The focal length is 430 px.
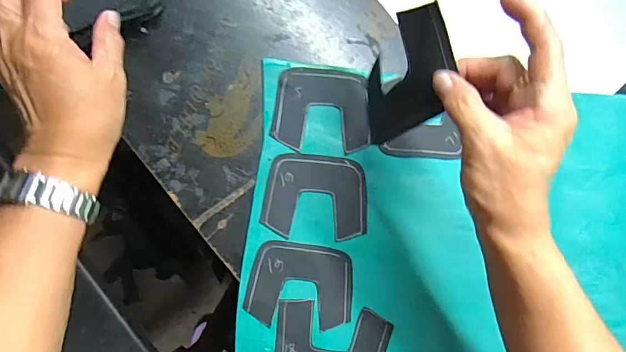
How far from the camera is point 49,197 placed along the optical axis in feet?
0.883

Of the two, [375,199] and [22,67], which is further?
[375,199]

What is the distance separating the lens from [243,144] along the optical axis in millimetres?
401

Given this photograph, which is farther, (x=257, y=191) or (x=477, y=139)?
(x=257, y=191)

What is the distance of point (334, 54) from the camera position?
42.0 centimetres

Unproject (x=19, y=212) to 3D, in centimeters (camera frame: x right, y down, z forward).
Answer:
(-18.1, 2.2, 26.4)

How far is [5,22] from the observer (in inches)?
10.51

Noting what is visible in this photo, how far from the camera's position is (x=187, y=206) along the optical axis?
390mm

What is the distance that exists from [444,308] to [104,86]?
1.153ft

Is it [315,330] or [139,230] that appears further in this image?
[139,230]

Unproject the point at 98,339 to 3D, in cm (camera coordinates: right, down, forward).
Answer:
(-29.9, 22.8, 59.4)

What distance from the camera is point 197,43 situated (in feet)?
1.304

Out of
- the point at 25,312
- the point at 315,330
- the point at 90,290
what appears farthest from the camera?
the point at 90,290

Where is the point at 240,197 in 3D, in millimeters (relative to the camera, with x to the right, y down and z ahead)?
(-68, 20, 398)

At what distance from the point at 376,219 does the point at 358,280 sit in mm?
60

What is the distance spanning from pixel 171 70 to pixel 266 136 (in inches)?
4.14

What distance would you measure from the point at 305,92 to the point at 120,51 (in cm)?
16.4

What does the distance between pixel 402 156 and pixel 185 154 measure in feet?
0.676

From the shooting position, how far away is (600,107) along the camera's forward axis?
1.449 feet

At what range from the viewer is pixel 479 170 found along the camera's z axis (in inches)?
10.10

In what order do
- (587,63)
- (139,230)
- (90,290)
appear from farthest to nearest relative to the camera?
1. (139,230)
2. (90,290)
3. (587,63)

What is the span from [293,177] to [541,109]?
0.221m

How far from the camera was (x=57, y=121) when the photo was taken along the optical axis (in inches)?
10.88
